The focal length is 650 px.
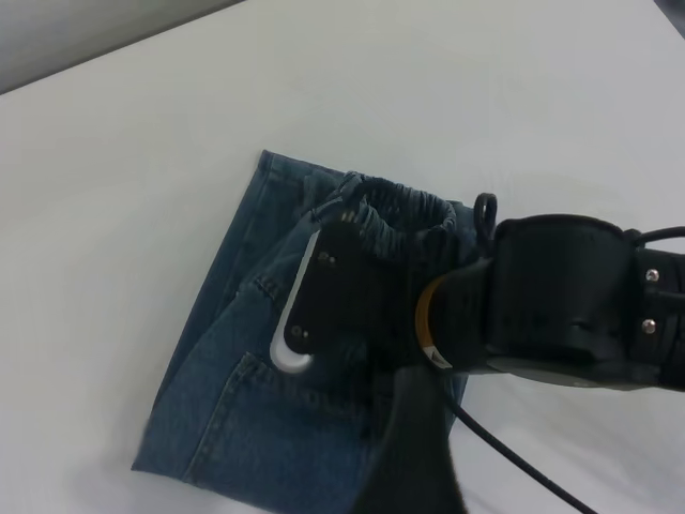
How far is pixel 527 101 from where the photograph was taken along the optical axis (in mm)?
535

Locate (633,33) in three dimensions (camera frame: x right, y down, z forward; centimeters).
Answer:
(25.1, -20.4, 58.7)

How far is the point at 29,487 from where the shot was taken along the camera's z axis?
38.8 centimetres

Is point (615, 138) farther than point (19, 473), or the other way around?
point (615, 138)

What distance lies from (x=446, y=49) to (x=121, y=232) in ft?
0.97

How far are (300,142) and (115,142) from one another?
129mm

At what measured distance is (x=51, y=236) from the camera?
431 millimetres

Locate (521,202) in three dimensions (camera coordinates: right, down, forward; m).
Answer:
(0.130, -0.046, 0.496)

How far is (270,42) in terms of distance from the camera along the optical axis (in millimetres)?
512

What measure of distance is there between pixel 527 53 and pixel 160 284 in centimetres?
35.4

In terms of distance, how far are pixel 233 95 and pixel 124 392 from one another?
0.23m

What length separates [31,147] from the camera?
1.468 feet

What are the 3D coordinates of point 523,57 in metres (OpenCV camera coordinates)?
(0.145, -0.173, 0.551)

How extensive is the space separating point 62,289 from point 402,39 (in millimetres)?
322

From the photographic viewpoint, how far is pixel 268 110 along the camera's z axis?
1.613 ft

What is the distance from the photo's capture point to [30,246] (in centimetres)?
42.6

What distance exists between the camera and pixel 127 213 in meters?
0.45

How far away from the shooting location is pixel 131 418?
0.41 meters

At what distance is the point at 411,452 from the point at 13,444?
374mm
